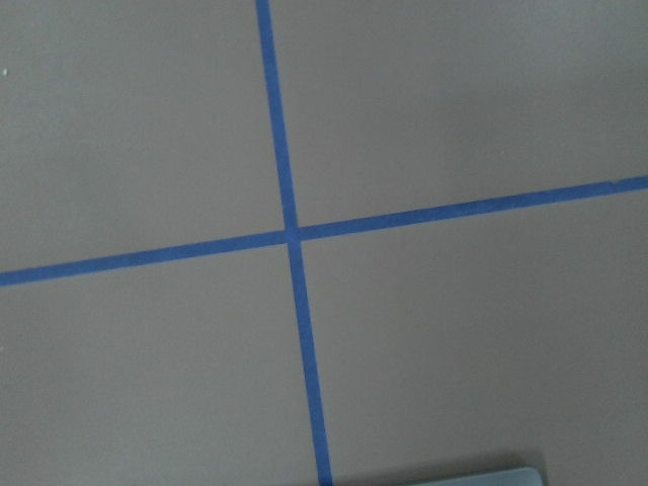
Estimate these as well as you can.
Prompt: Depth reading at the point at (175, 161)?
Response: about 0.351 m

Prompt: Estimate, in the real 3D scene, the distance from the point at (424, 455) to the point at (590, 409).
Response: about 0.124 m

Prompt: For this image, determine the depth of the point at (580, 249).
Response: about 0.343 m

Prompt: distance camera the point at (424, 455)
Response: about 0.340 m

